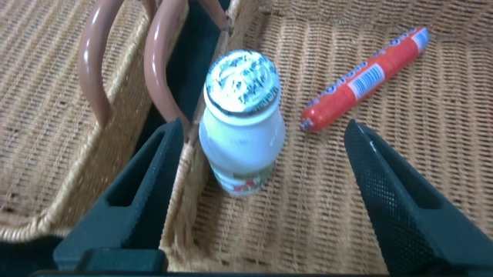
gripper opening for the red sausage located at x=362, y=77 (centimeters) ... 2.9
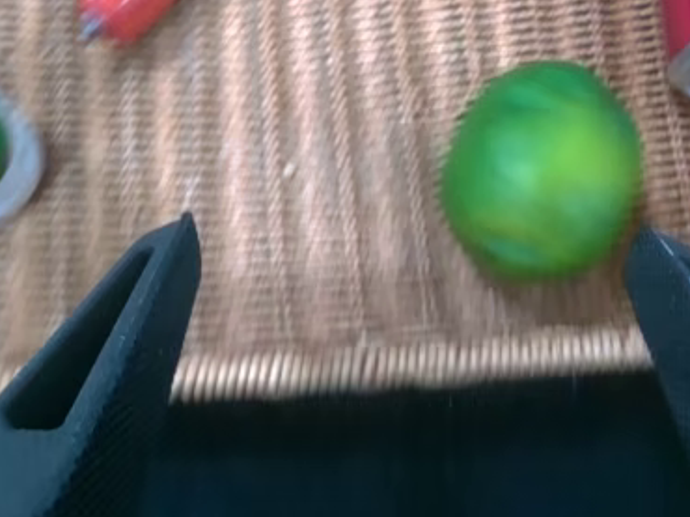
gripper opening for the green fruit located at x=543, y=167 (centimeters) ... 6.9
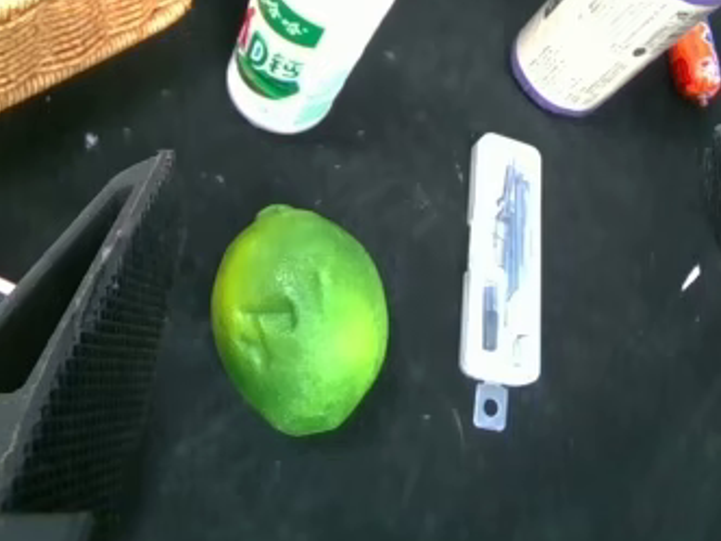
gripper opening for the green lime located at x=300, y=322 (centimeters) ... 7.1
